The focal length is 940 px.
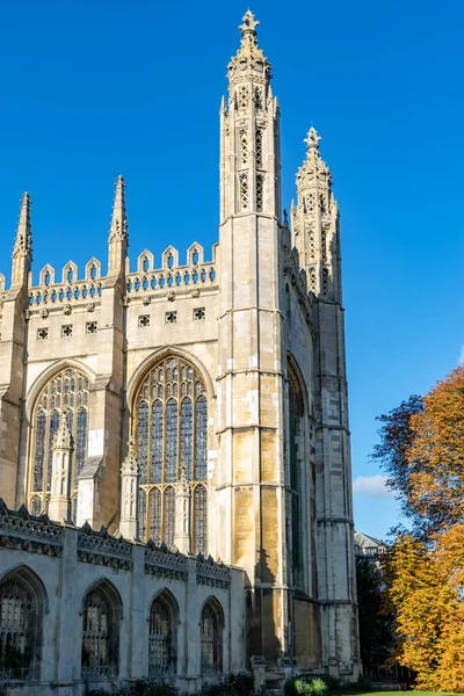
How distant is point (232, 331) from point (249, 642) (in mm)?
10706

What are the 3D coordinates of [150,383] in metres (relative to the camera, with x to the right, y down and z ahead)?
(-3.17, 1.37, 36.59)

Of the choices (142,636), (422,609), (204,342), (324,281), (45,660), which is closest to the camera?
(45,660)

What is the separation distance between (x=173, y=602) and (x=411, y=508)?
15.0 metres

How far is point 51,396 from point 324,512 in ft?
42.2

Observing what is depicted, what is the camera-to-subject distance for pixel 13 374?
3716 cm

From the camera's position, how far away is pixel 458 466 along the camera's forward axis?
32.6m

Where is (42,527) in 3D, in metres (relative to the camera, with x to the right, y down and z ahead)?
(-3.87, 3.66, 19.27)

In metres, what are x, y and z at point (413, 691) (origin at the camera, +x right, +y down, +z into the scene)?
(6.57, 12.44, 34.12)

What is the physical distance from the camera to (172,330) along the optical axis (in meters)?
36.5

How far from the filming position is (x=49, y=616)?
62.7 ft

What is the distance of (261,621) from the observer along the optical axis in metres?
30.4

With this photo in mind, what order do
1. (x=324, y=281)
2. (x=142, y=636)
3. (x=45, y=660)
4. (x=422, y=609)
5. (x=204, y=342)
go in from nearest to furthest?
(x=45, y=660) < (x=142, y=636) < (x=422, y=609) < (x=204, y=342) < (x=324, y=281)

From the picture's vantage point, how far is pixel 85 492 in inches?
1294

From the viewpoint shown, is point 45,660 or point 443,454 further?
point 443,454

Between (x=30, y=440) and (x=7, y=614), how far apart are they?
18971mm

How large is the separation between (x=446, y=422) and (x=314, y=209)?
1721 cm

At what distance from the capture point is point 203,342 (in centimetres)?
3581

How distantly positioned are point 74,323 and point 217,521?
10.2 m

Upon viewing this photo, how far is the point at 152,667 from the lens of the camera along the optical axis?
23.7 m

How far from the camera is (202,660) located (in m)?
27.0

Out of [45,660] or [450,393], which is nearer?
[45,660]

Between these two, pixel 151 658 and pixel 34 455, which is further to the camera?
pixel 34 455
